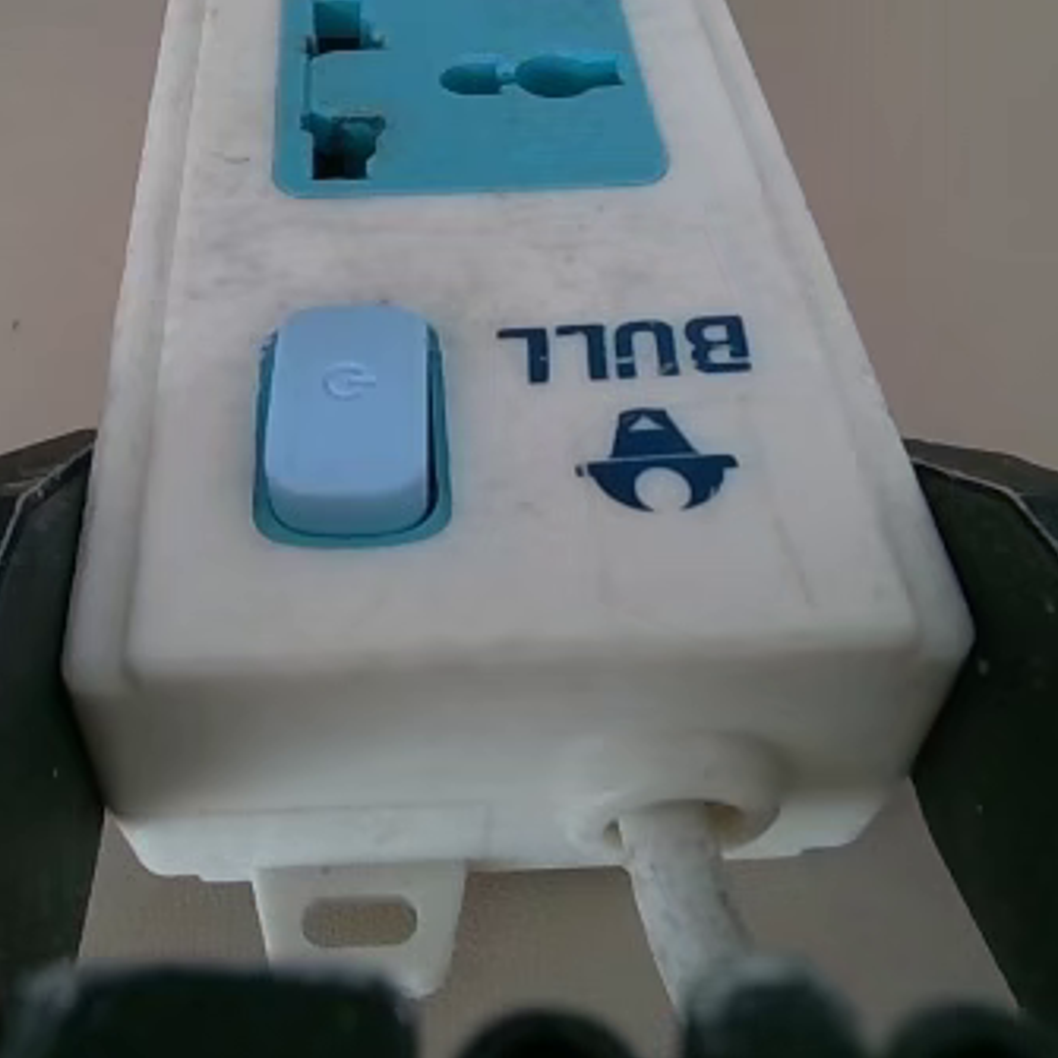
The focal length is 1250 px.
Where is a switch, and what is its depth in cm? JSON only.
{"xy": [348, 462], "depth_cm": 7.7}
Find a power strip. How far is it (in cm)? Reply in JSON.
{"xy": [516, 547], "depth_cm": 7.7}
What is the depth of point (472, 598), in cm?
7.4
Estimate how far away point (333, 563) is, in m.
0.076
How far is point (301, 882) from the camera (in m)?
0.090
